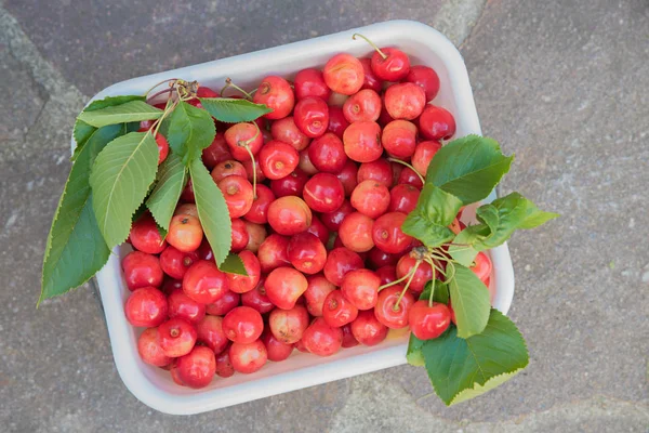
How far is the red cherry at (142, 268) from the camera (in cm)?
55.9
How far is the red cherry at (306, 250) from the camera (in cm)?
55.5
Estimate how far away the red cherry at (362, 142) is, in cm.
56.2
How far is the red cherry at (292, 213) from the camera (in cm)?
56.3
